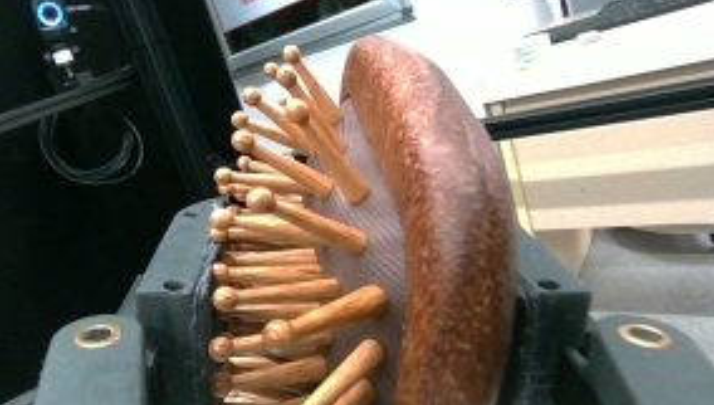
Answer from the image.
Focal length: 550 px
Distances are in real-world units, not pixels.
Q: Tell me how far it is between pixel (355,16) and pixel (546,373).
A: A straight line from pixel (355,16) to pixel (546,373) would be 1357 millimetres long.
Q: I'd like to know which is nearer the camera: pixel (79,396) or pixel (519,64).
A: Comparing how far pixel (79,396) and pixel (519,64) are from the camera, the nearer is pixel (79,396).
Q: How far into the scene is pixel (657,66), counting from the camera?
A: The range from the camera to pixel (657,66) is 1101 millimetres.
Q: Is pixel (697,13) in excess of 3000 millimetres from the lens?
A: no
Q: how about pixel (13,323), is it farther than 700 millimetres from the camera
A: yes
